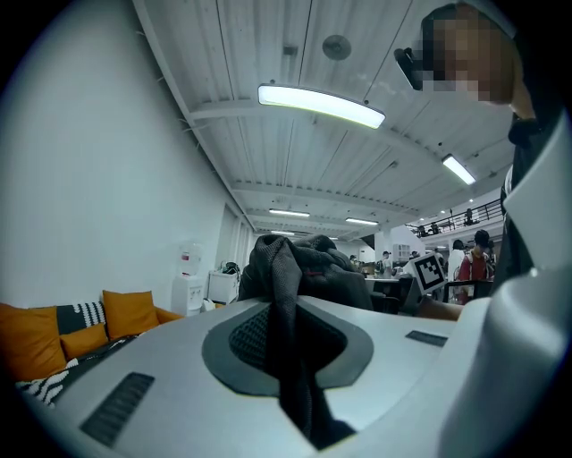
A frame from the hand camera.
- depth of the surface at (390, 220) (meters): 4.21
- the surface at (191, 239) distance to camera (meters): 1.95
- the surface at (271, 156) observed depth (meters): 2.21
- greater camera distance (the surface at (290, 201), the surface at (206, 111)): surface at (290, 201)
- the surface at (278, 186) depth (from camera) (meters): 3.12
